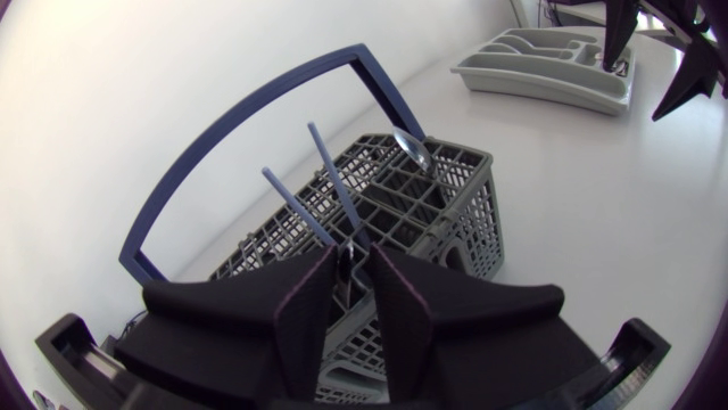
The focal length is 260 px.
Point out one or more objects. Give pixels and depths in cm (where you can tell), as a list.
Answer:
- blue hoop handle (223,129)
- spoon (412,145): 15.1 cm

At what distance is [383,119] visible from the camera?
0.575 metres

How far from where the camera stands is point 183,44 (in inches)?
17.13

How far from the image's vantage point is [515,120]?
0.329m

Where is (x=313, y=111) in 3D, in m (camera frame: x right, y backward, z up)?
(-0.101, -0.633, 0.190)

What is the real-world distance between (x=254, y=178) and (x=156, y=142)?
26.8cm

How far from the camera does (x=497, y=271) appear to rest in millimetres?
197

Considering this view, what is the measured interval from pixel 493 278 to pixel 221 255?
0.521 metres

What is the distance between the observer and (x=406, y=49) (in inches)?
27.62

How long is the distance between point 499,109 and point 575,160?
0.584 ft

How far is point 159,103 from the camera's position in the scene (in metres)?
0.450

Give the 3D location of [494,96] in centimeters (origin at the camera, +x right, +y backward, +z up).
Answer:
(26.1, -40.6, 16.6)

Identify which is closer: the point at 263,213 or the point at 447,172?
the point at 447,172

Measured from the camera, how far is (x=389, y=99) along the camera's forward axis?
6.77 inches

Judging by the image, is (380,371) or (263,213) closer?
(380,371)

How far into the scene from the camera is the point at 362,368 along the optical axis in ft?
0.435

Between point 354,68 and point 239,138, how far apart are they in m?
0.488

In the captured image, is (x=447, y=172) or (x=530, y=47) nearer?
(x=447, y=172)
